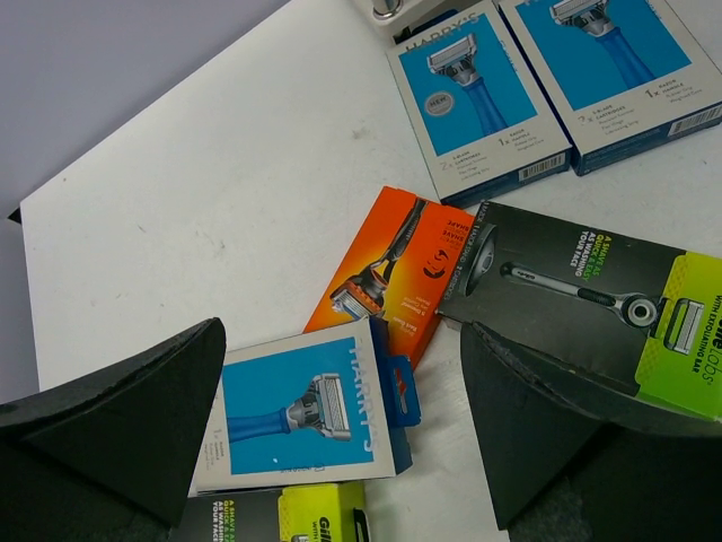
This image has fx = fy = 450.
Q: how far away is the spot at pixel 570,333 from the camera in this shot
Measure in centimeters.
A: 29.0 centimeters
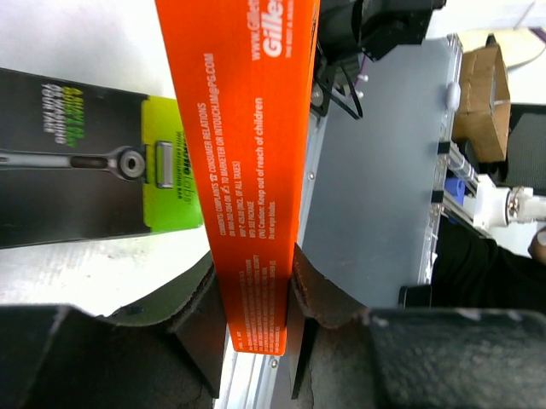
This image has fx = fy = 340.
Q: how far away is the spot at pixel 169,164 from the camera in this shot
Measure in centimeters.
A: 24.5 centimeters
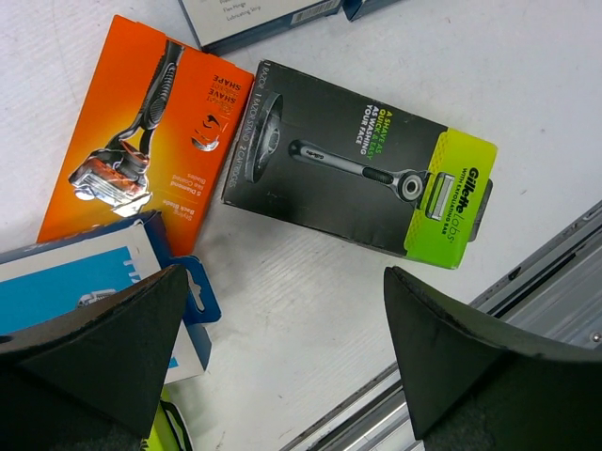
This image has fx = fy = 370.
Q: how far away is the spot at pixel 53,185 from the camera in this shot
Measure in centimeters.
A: 27.0 centimeters
